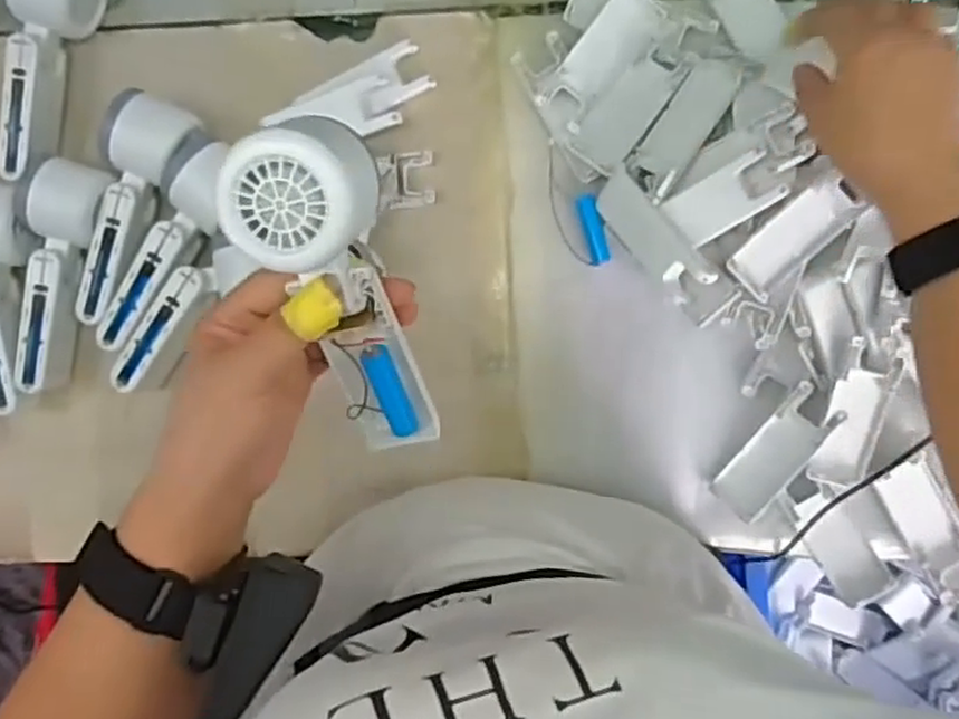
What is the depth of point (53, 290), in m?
0.567
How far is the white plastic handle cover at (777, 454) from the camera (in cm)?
58.5
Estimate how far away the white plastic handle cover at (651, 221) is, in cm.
57.1
